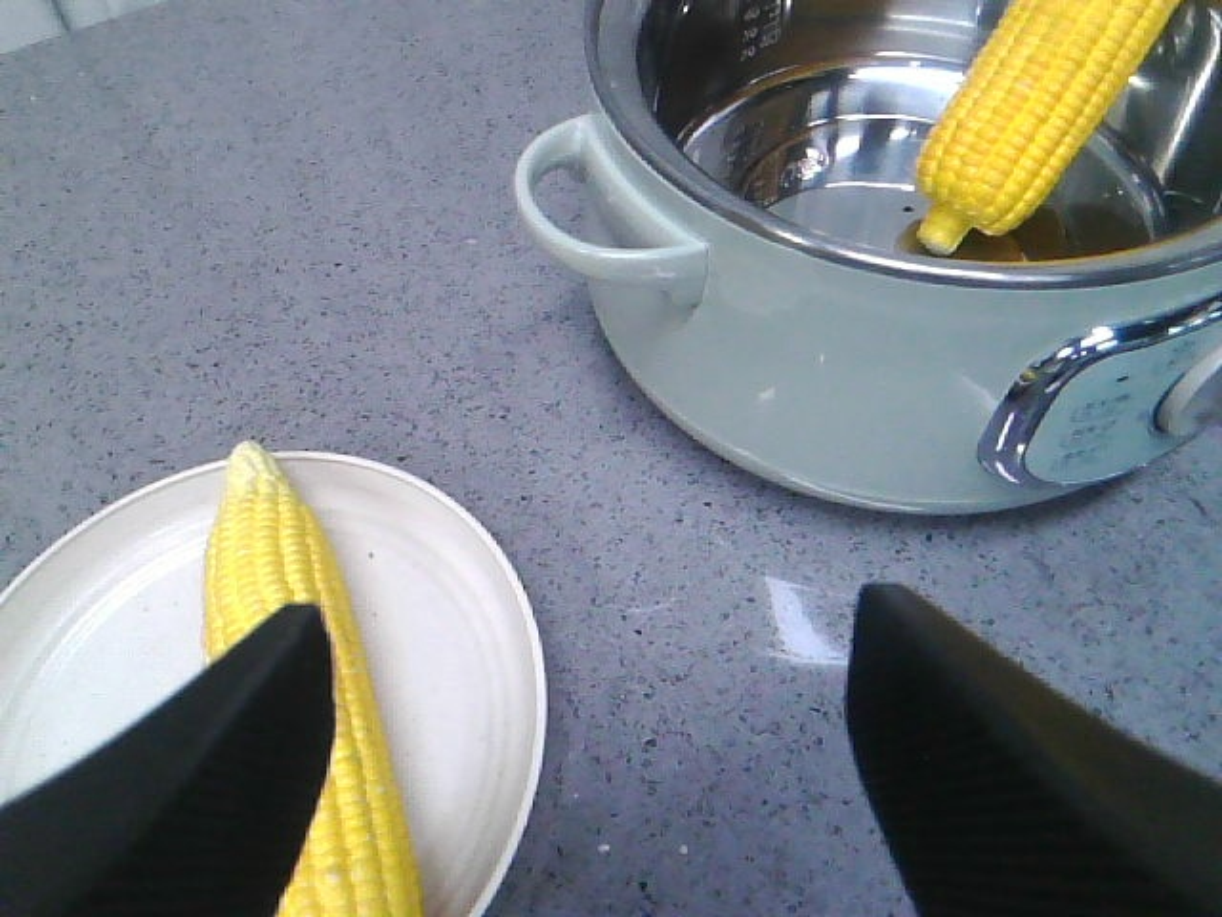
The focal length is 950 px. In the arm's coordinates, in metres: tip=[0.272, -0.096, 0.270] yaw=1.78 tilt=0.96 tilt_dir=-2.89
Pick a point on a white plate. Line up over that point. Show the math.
White plate: at (104, 616)
Going straight down, the gripper lands at: (616, 888)
Gap right in the image ≈ -0.178 m
Gap up in the image ≈ 0.088 m
Image right, in the arm's axes = (cos(yaw), sin(yaw)) = (cos(1.78), sin(1.78)) = (-0.208, 0.978)
Image up, in the arm's axes = (-sin(yaw), cos(yaw)) = (-0.978, -0.208)
Move = gap right × image right + gap up × image up = -0.178 × (-0.208, 0.978) + 0.088 × (-0.978, -0.208) = (-0.049, -0.192) m
Goal = tip + move = (0.272, -0.096) + (-0.049, -0.192) = (0.223, -0.288) m
Length of the move = √((-0.049)² + (-0.192)²) = 0.198 m
Lined up before the move (within 0.02 m)? 0.198 ≥ 0.02, so no
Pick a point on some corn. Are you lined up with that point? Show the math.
Corn: at (1058, 58)
Going straight down, the gripper lands at: (616, 888)
Gap right in the image ≈ 0.157 m
Gap up in the image ≈ 0.239 m
Image right, in the arm's axes = (cos(yaw), sin(yaw)) = (cos(1.78), sin(1.78)) = (-0.208, 0.978)
Image up, in the arm's axes = (-sin(yaw), cos(yaw)) = (-0.978, -0.208)
Move = gap right × image right + gap up × image up = 0.157 × (-0.208, 0.978) + 0.239 × (-0.978, -0.208) = (-0.266, 0.104) m
Goal = tip + move = (0.272, -0.096) + (-0.266, 0.104) = (0.006, 0.008) m
Length of the move = √((-0.266)² + 0.104²) = 0.286 m
Lined up (within 0.02 m)? 0.286 ≥ 0.02, so no
